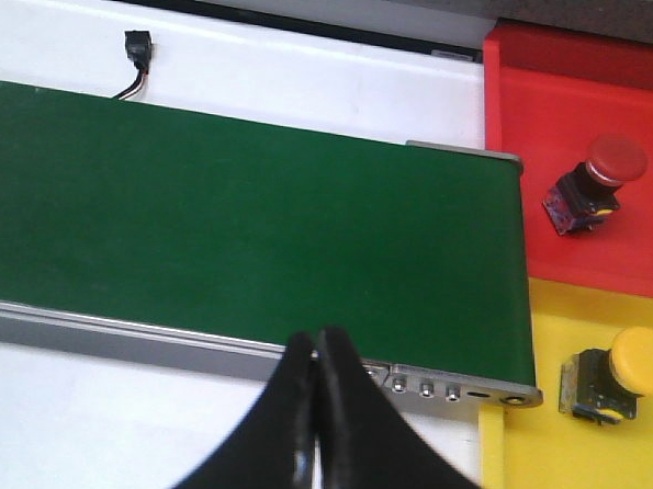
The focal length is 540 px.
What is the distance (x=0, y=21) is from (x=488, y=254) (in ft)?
1.540

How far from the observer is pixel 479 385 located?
0.283 m

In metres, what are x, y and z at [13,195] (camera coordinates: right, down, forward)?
(-0.180, -0.028, 0.309)

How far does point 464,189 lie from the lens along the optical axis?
0.343m

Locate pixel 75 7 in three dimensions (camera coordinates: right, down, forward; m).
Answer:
(-0.232, -0.220, 0.492)

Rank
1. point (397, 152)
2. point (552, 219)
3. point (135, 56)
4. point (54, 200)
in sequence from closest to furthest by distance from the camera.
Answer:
1. point (54, 200)
2. point (397, 152)
3. point (552, 219)
4. point (135, 56)

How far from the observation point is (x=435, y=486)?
0.209 ft

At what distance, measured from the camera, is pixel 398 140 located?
0.448 meters

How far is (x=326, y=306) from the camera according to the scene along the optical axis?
0.971ft

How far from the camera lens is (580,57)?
48.1cm

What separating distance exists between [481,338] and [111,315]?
0.644 feet

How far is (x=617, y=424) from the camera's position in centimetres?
34.8

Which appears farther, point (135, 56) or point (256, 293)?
point (135, 56)

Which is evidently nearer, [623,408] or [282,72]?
[623,408]

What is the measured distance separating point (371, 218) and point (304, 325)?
0.260 feet

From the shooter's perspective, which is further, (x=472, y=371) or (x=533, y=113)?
(x=533, y=113)

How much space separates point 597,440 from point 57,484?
31.7cm

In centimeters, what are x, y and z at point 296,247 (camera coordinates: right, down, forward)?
(-1.7, 0.2, 31.2)

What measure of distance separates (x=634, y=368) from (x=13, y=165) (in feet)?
1.194

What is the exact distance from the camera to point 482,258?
0.320 meters

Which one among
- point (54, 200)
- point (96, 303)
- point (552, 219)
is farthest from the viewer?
point (552, 219)

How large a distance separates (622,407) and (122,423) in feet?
0.940

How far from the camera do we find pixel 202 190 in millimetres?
324
